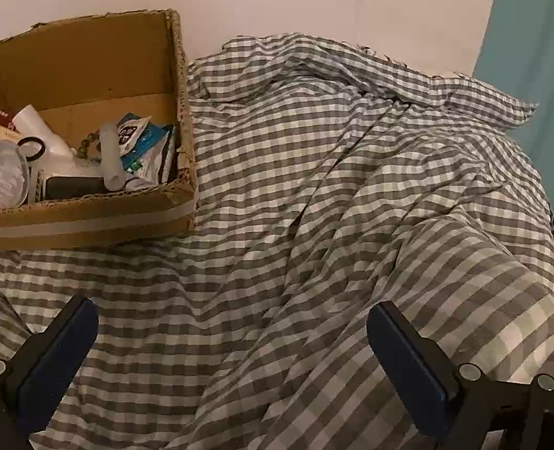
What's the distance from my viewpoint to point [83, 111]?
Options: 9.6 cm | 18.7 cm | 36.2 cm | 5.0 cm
36.2 cm
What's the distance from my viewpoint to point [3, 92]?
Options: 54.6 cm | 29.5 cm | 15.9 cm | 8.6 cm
29.5 cm
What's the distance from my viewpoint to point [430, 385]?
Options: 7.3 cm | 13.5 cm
7.3 cm
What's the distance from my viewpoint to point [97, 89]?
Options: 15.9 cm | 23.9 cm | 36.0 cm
36.0 cm
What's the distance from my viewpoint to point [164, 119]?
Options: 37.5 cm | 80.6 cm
37.5 cm
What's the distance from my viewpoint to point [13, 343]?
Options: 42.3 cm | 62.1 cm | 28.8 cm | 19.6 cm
19.6 cm
